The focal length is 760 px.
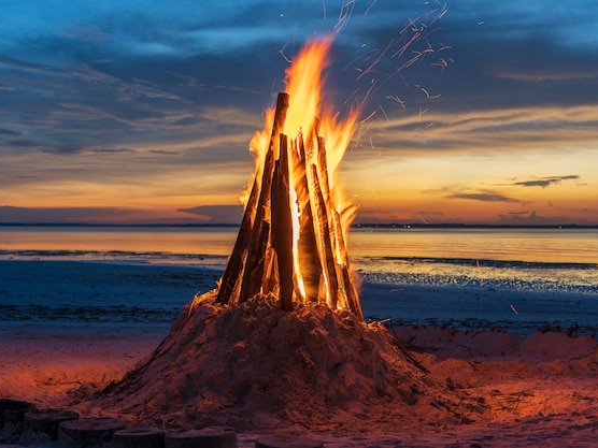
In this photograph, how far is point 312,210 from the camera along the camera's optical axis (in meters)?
8.61

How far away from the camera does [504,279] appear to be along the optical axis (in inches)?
1088

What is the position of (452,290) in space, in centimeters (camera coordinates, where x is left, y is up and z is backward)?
(-473, -206, -2346)

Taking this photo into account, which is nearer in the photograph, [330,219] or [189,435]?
[189,435]

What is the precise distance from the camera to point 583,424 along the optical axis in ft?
22.1

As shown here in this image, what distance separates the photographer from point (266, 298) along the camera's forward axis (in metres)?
7.84

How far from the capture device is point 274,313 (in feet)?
25.0

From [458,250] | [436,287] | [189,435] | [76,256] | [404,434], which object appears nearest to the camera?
[189,435]

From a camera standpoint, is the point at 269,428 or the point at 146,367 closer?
the point at 269,428

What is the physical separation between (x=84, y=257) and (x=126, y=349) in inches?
1167

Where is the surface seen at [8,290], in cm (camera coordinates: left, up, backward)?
(832, -191, -2168)

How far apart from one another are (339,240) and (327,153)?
1109 millimetres

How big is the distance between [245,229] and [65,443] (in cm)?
366

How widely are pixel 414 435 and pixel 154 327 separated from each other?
9.48 meters

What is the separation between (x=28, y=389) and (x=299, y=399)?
3.51 meters

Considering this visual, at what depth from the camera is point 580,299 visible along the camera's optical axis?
21.6 metres

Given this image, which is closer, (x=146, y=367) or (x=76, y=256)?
(x=146, y=367)

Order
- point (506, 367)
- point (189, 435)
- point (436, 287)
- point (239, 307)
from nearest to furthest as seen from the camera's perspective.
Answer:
point (189, 435) < point (239, 307) < point (506, 367) < point (436, 287)

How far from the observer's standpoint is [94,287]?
2301cm

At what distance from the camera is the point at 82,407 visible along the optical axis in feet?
25.2

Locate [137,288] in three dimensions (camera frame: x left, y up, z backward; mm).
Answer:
(4880, -1945, -22870)

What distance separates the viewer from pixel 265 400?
7014 mm

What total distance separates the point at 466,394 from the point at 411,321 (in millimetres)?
8510
